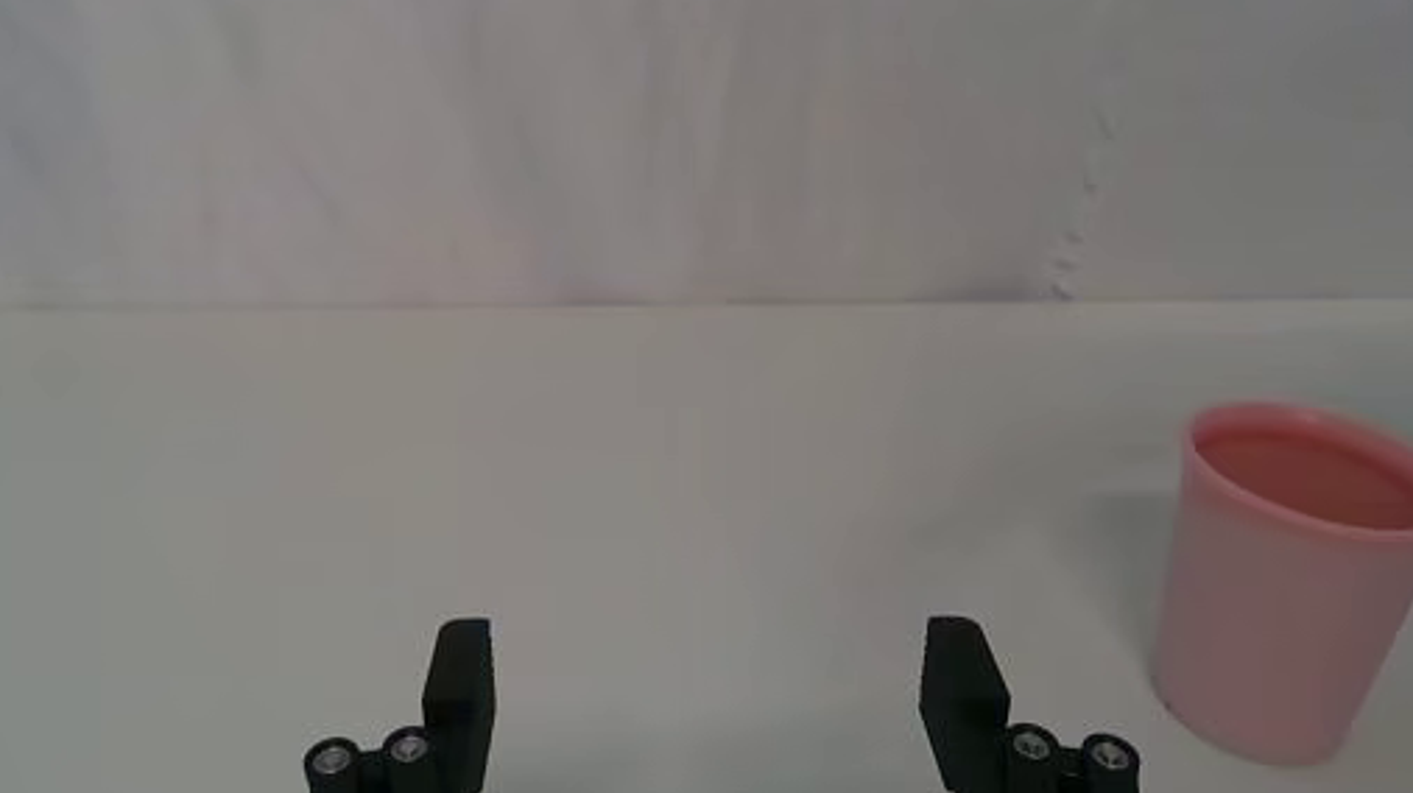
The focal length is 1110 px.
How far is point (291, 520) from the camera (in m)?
0.43
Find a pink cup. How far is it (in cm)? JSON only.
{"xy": [1294, 584], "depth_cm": 30.5}
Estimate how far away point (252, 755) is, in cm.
32.3
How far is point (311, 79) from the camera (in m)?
0.55
